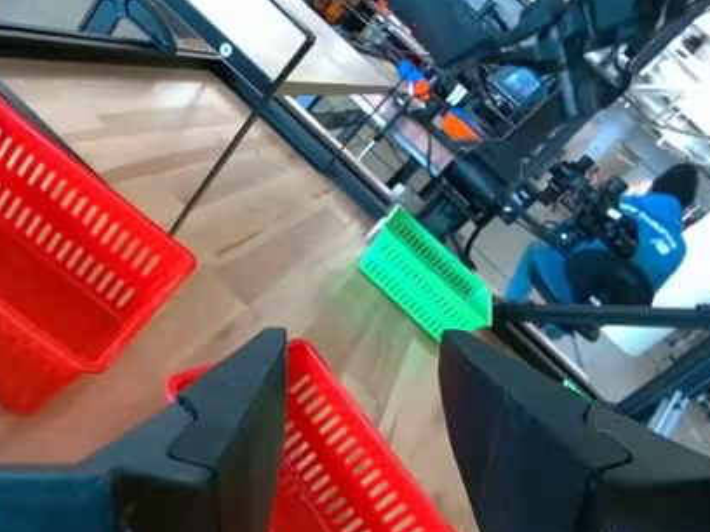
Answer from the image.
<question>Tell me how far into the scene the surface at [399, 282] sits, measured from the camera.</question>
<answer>Somewhere near 60.8 cm.</answer>
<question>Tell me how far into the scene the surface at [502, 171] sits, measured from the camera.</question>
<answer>Somewhere near 71.7 cm.</answer>
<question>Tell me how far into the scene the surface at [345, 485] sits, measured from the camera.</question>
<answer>Somewhere near 31.2 cm.</answer>
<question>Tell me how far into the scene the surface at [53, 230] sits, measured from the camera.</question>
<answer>Somewhere near 30.0 cm.</answer>
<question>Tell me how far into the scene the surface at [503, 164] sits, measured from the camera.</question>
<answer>Somewhere near 71.5 cm.</answer>
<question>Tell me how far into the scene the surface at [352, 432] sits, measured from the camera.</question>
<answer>Somewhere near 31.2 cm.</answer>
